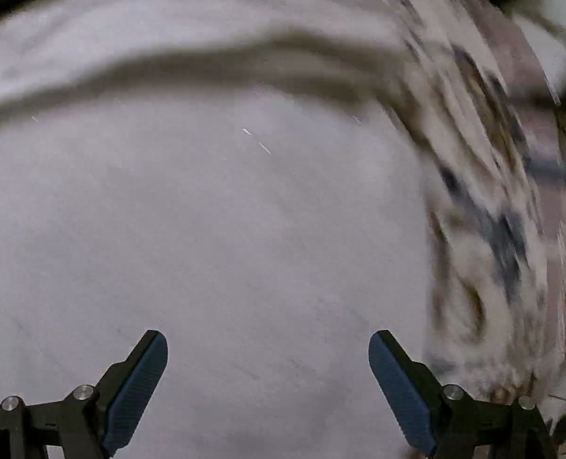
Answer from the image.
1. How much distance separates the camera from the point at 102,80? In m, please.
roughly 0.179 m
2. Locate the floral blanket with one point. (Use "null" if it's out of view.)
494,196
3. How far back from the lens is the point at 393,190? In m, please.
roughly 0.190 m
